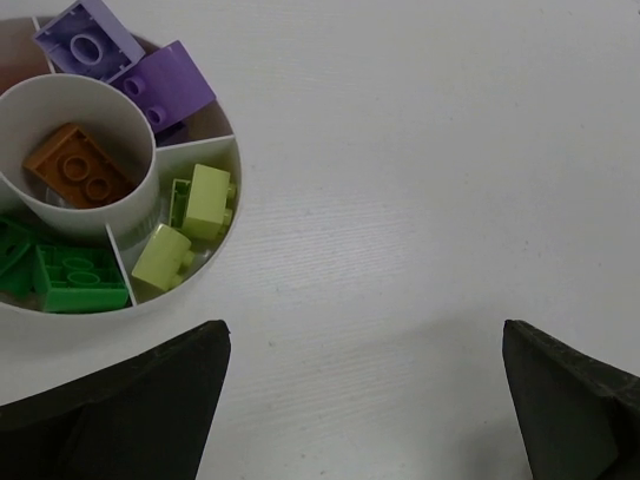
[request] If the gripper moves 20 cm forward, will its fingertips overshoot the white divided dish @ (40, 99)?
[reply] Yes.
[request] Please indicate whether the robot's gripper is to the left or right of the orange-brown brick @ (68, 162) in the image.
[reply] Right.
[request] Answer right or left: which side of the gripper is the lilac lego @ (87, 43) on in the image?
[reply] Left.
